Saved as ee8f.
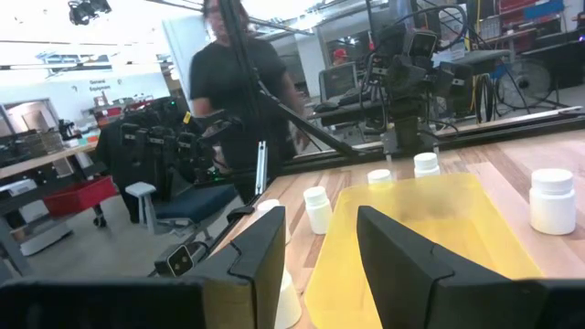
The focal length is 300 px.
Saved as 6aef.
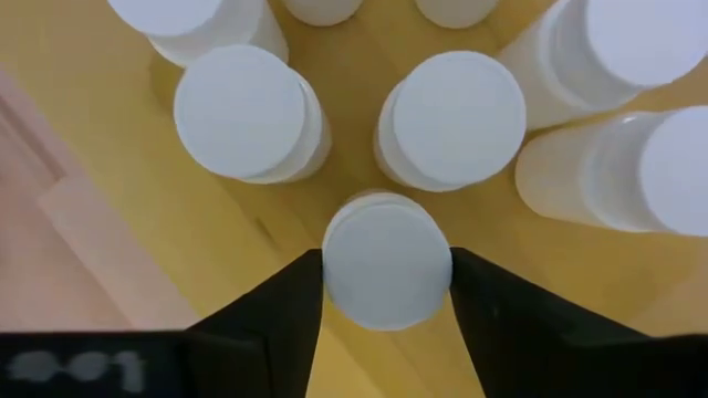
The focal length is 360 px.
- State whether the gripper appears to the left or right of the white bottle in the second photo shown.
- Left
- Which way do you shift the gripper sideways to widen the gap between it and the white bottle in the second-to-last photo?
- Left
